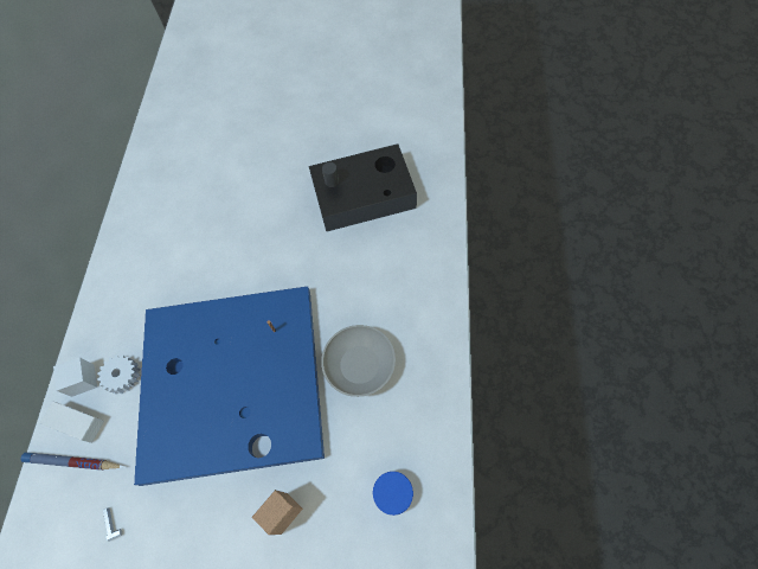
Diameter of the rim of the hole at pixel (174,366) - 0.8 inches
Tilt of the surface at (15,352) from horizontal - 90 degrees
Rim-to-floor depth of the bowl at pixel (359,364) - 0.8 inches
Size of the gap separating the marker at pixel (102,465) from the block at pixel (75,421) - 0.7 inches
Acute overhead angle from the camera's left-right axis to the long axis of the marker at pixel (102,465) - 5 degrees
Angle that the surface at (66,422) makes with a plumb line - 90 degrees
